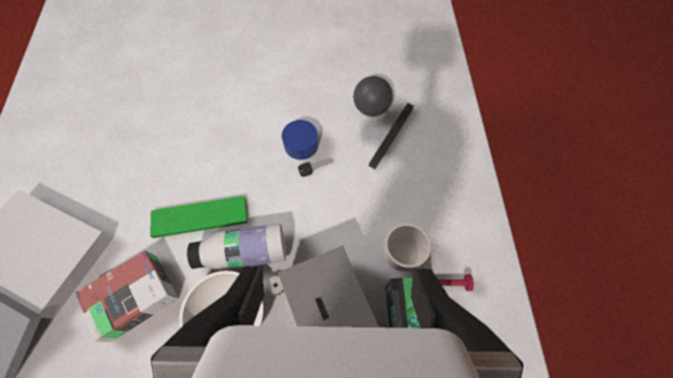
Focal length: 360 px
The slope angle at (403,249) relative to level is 0°.
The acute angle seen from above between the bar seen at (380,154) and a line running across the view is 59°.
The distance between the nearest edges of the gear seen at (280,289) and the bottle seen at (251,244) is 14 millimeters.
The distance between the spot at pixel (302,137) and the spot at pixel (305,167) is 40 millimeters.
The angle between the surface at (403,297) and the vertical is 90°.
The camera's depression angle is 66°.
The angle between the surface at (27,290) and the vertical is 90°.
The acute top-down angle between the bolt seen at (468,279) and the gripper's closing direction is 1°.
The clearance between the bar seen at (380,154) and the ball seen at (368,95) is 18 millimeters.
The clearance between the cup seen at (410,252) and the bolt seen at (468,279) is 18 millimeters.
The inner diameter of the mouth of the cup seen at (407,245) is 44 millimeters.
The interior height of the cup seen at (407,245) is 36 millimeters.
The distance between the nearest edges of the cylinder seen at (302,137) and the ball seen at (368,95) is 63 millimeters.
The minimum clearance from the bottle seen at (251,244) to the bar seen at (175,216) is 17 millimeters.
